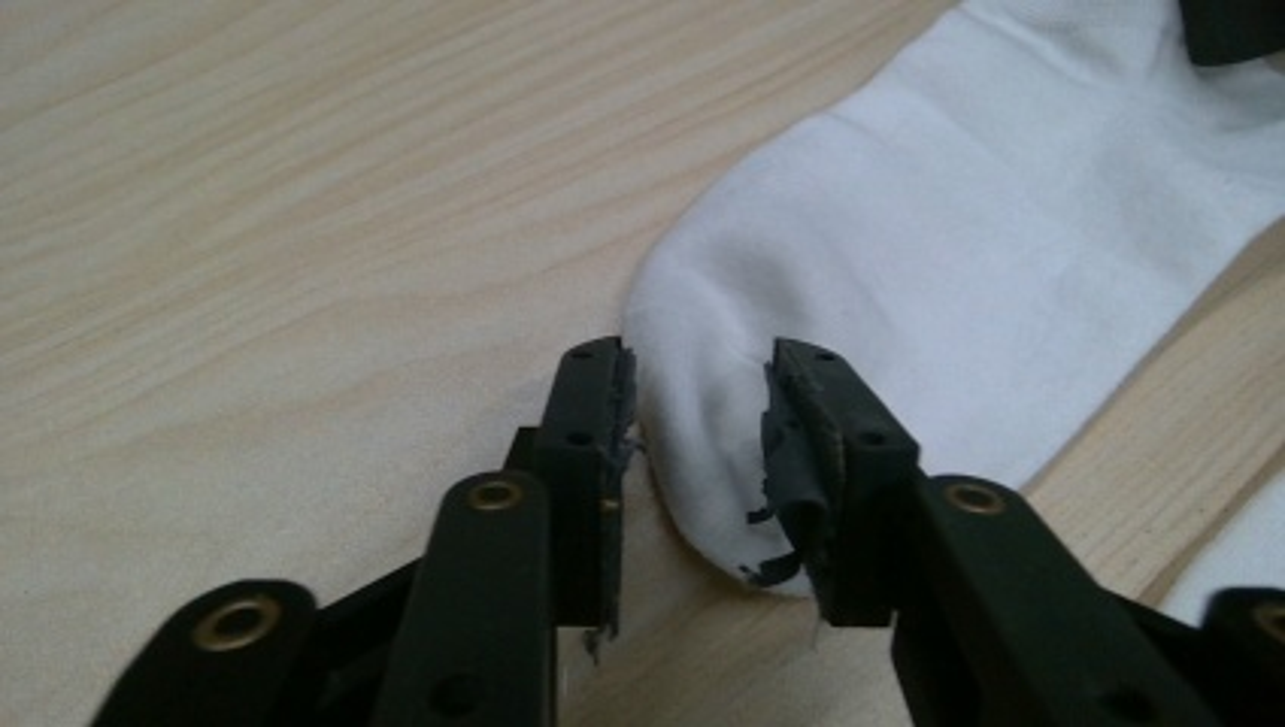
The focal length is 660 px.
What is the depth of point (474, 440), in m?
0.112
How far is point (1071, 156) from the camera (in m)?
0.139
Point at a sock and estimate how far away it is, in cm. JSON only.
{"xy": [980, 231], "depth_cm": 12.4}
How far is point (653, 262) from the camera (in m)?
0.117
